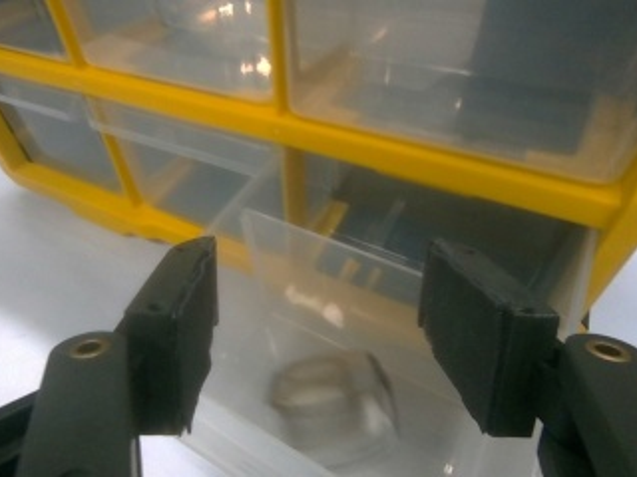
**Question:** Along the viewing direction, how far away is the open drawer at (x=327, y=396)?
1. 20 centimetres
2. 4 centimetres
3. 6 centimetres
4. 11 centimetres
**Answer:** 1

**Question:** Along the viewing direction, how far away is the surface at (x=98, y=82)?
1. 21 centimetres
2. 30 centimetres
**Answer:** 1

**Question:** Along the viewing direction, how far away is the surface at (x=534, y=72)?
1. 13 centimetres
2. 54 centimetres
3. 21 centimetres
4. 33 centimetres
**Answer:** 1

